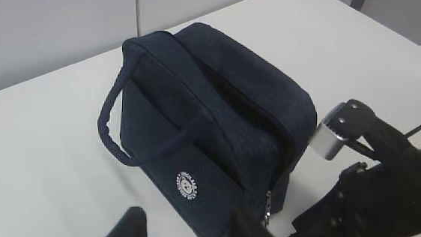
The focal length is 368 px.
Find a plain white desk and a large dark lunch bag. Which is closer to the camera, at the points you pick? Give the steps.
Plain white desk: pixel (31, 162), depth ≈ 51.4 cm
Large dark lunch bag: pixel (219, 129), depth ≈ 33.2 cm
Compare the depths: 33.2 < 51.4
Closer to the camera: large dark lunch bag
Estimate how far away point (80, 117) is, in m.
0.575
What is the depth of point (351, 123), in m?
0.320
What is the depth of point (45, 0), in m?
0.567
